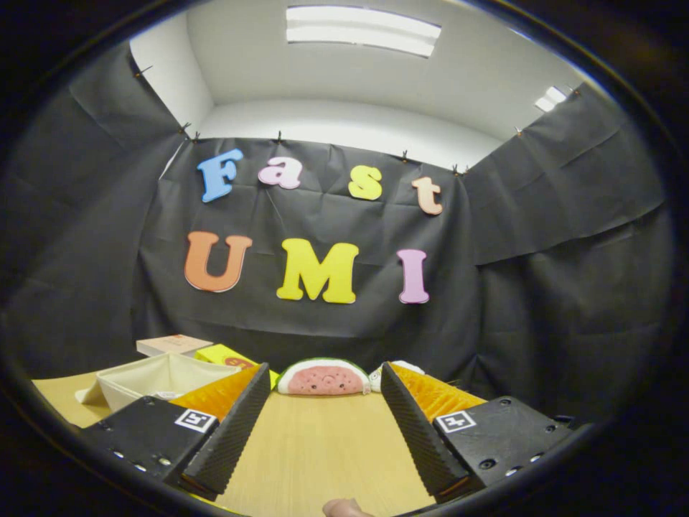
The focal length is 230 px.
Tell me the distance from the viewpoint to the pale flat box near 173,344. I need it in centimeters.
55.6 cm
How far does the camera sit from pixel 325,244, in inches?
43.4 in
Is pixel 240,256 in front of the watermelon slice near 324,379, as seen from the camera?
nope
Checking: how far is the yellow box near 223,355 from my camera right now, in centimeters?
62.5 cm
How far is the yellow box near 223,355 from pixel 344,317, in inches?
22.1 in
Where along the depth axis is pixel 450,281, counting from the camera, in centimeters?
114.5 cm
